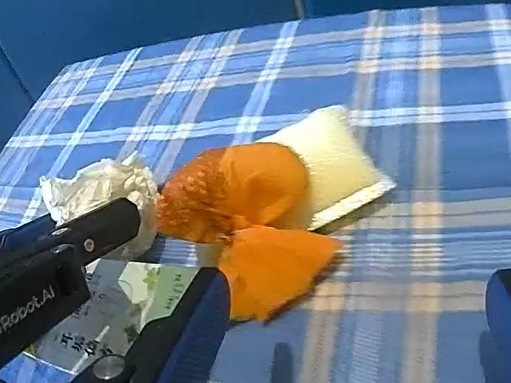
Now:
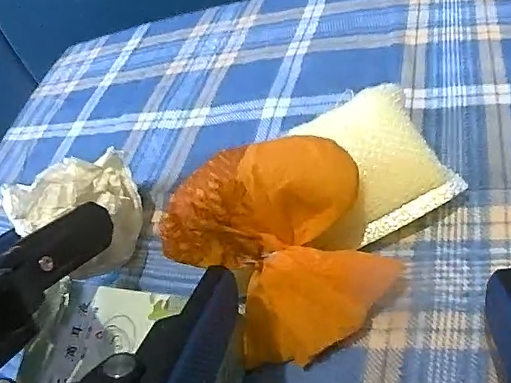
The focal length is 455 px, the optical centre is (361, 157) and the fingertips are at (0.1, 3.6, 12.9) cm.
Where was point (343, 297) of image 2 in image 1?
[295, 268]
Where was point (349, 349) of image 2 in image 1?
[297, 310]
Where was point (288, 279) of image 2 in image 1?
[253, 252]
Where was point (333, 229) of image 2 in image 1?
[288, 213]
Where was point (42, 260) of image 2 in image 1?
[86, 242]
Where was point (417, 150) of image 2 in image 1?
[355, 157]
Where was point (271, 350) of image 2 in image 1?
[237, 310]
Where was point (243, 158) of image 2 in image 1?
[224, 155]
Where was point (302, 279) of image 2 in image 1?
[264, 252]
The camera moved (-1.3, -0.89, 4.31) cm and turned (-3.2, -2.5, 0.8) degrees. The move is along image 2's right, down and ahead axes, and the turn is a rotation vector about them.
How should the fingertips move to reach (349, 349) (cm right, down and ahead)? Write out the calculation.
Same point in image 1: (297, 310)
Lens distortion: significant, but it mostly cancels in the depth
Corrected for the turn = (297, 310) rotated by (3.2, 2.5, -0.8) degrees = (320, 282)
Disparity in y = 282 - 349 = -67 px
Pixels from centre = 282 - 157 = 125 px
Depth = (focal length * move down - pixels from centre * move ahead) / disparity = (455 * (-0.89) - 125 * 4.31) / (-67) = (-404.95 - 538.75) / (-67) = -943.7 / (-67) = 14.1 cm
Right of the camera ~ -0.4 cm
Down from the camera ~ 6.3 cm
Offset = (right, down, depth) - fingertips = (-0.4, 6.3, 14.1) - (0.1, 3.6, 12.9) = (-0.5, 2.7, 1.2) cm
Between the fingers? no
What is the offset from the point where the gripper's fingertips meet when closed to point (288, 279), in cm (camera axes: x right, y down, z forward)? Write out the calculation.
Same point in image 1: (253, 252)
Lens distortion: small
Corrected for the turn = (253, 252) rotated by (3.2, 2.5, -0.8) degrees = (276, 226)
Disparity in y = 226 - 279 = -53 px
Pixels from centre = 226 - 157 = 69 px
Depth = (focal length * move down - pixels from centre * move ahead) / disparity = (455 * (-0.89) - 69 * 4.31) / (-53) = (-404.95 - 297.39) / (-53) = -702.34 / (-53) = 13.3 cm
Right of the camera ~ -2.2 cm
Down from the camera ~ 3.7 cm
Offset = (right, down, depth) - fingertips = (-2.2, 3.7, 13.3) - (0.1, 3.6, 12.9) = (-2.3, 0.1, 0.4) cm
Between the fingers? maybe
